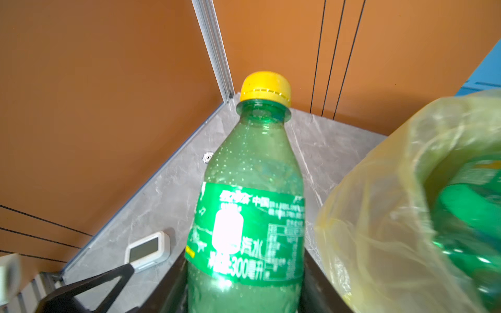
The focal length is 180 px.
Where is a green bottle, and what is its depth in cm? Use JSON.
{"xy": [246, 238], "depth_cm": 6.5}
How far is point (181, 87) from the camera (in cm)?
56.9
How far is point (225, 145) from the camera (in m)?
0.089
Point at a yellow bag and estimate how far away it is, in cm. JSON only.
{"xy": [388, 271], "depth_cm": 13.0}
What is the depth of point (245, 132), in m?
0.089
